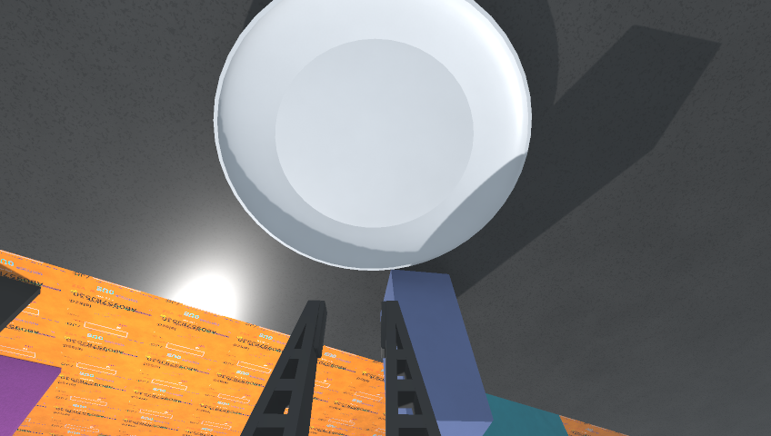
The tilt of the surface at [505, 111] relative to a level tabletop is 22°.
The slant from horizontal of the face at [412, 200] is 0°.
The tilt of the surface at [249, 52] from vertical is 59°.
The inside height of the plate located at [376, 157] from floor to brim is 0.6 inches.
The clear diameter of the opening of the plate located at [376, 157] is 7.9 inches.
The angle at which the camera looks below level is 55°.
